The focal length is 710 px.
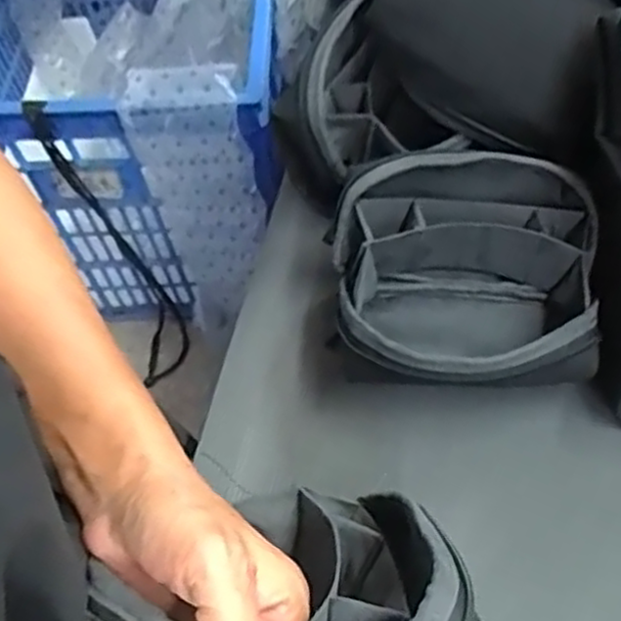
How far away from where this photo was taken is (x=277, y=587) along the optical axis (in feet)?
0.818

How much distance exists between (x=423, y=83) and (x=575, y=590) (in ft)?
1.166

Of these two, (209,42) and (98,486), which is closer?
(98,486)

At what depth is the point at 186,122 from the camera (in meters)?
1.326

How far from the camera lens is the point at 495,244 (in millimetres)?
471

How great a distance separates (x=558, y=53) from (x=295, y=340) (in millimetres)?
260

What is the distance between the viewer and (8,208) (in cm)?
33.9

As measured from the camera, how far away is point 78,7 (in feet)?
8.336

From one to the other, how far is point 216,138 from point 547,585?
106.9 cm

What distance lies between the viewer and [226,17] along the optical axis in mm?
1893

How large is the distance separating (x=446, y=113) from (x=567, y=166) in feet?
0.327

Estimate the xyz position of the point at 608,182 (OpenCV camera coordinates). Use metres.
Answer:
(0.192, -0.082, 0.453)

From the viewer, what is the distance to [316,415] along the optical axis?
48.2 centimetres

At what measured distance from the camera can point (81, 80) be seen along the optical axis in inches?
94.54

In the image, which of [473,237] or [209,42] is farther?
[209,42]

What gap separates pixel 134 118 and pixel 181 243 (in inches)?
10.46

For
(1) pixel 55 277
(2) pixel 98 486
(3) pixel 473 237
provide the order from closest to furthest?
(2) pixel 98 486 < (1) pixel 55 277 < (3) pixel 473 237

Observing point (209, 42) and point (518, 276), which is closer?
point (518, 276)

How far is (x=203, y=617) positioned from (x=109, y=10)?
2.537 m

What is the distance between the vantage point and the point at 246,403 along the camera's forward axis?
0.493 m

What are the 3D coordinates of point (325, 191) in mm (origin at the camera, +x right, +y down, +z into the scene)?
(16, -89, 590)

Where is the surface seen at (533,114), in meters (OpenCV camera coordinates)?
(0.155, -0.132, 0.500)

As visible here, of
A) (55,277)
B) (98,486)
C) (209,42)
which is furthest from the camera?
(209,42)
